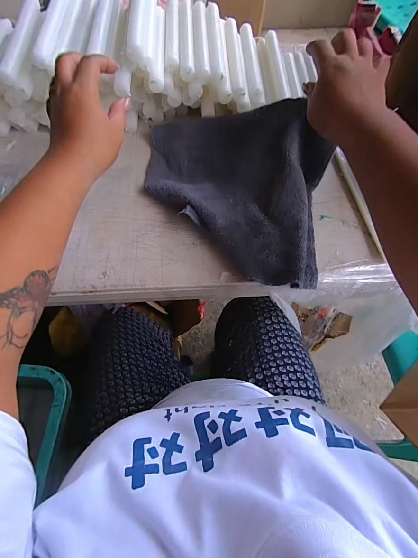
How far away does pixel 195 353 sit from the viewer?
107.8 centimetres

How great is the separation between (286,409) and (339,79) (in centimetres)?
32.5

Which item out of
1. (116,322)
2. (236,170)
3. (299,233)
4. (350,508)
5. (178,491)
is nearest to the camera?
(350,508)

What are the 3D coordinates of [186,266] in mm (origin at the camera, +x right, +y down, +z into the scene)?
(-33, -17, 399)

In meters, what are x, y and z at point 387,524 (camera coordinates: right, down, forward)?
(0.091, 0.125, 0.143)

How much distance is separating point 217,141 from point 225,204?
11.4 centimetres

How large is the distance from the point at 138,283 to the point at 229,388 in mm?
202

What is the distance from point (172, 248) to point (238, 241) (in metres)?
0.097

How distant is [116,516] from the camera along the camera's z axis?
17.6 centimetres

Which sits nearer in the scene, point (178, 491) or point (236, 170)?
point (178, 491)

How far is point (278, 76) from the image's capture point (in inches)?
18.70

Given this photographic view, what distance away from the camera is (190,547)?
0.501 feet

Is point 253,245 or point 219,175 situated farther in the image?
point 219,175

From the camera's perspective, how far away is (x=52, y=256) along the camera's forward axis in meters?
0.256

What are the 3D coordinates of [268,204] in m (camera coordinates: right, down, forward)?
(0.092, -0.115, 0.432)

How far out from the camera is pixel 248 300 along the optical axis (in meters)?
0.585

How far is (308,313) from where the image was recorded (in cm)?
75.4

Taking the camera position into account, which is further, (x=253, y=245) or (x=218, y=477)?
(x=253, y=245)

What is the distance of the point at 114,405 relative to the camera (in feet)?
1.454

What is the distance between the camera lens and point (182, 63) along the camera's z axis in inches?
16.27

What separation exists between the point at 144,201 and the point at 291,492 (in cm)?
40.0

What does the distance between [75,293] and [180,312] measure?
0.492 metres

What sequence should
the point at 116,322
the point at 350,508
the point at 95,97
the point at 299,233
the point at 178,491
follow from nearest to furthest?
the point at 350,508 < the point at 178,491 < the point at 95,97 < the point at 299,233 < the point at 116,322
